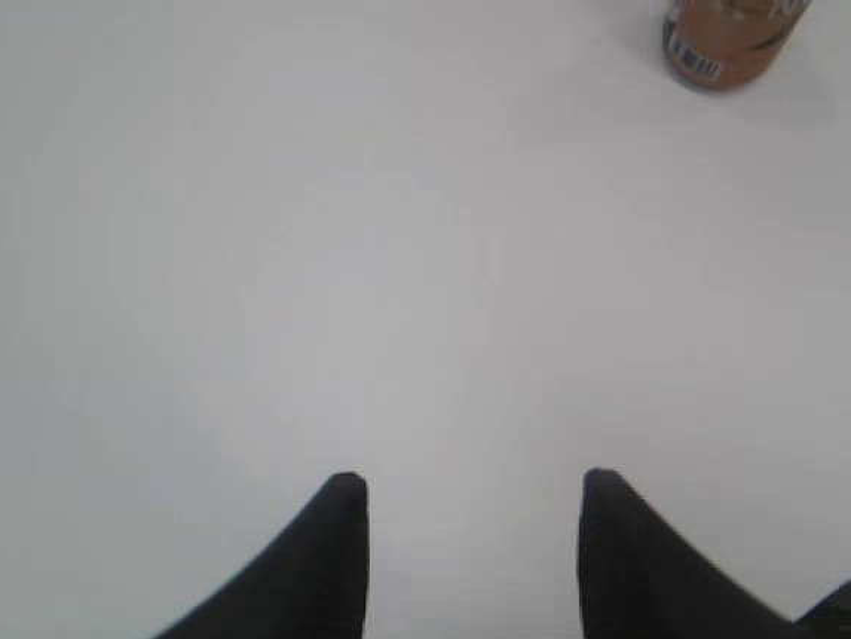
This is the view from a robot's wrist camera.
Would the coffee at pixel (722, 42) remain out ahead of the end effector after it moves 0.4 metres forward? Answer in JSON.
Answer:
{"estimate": false}
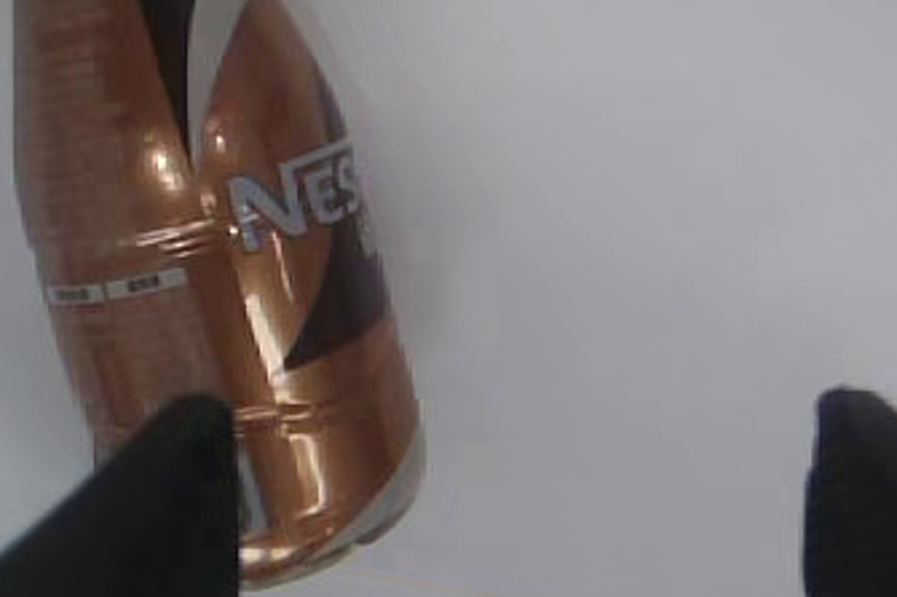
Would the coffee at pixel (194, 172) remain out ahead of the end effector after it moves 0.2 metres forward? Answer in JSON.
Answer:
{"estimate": false}
